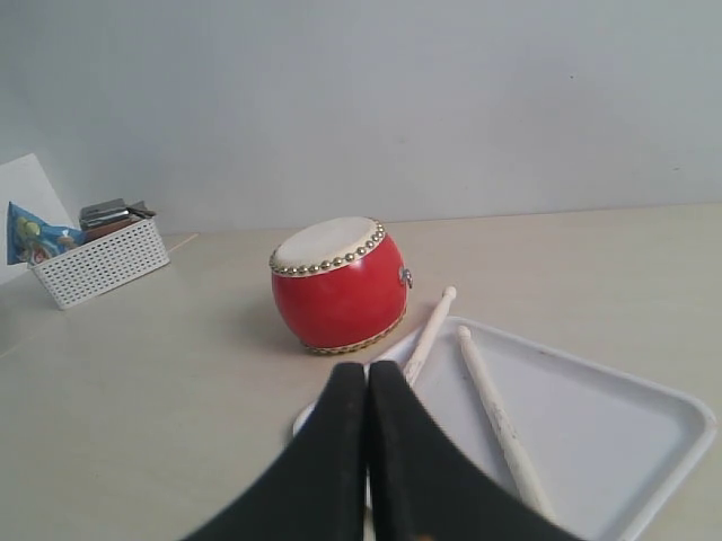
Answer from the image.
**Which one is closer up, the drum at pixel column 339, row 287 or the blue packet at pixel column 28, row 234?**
The drum.

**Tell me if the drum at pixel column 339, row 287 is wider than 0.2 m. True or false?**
False.

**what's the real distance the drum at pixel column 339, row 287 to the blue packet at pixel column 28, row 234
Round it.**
Approx. 69 cm.

